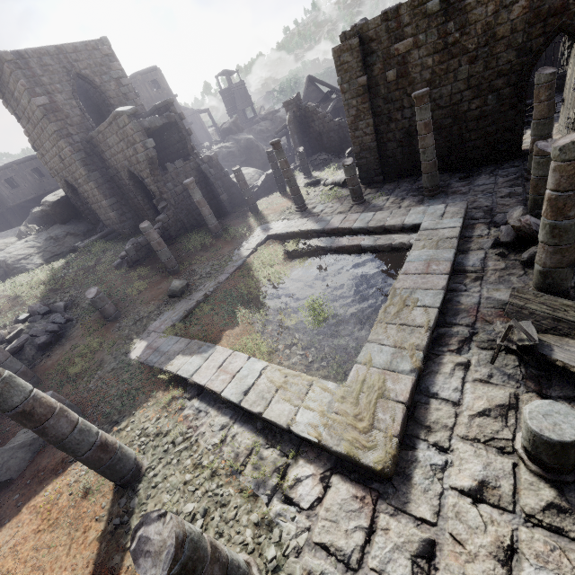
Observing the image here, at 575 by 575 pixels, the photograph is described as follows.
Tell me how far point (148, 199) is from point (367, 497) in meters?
21.6

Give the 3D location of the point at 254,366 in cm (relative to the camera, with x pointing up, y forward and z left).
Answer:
(-199, 729, 83)

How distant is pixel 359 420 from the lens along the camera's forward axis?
17.1 feet

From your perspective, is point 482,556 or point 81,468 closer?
point 482,556

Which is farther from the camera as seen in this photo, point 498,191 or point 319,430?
point 498,191

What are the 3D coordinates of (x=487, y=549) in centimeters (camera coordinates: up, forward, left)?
(-334, 367, -255)

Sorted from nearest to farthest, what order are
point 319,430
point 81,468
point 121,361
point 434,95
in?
1. point 319,430
2. point 81,468
3. point 121,361
4. point 434,95

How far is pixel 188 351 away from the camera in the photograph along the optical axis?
8.85 m

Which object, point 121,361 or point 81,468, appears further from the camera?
point 121,361

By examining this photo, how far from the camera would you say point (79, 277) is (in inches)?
600

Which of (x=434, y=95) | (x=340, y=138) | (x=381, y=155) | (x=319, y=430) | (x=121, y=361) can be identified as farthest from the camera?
(x=340, y=138)

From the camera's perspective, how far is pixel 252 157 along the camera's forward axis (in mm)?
30391

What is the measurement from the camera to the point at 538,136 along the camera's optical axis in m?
9.51

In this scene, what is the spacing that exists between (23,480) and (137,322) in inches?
227

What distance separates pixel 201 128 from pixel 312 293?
157 ft

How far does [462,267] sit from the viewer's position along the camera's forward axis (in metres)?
7.96

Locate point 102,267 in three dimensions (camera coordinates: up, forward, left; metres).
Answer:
(1.08, 15.37, 9.87)

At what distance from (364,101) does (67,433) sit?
53.5ft

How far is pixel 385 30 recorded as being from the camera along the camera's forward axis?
39.6 ft

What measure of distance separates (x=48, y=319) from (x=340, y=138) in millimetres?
24461

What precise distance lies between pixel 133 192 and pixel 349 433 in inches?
739

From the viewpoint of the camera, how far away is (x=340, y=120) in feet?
81.0

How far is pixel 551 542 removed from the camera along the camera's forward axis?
3.52 m
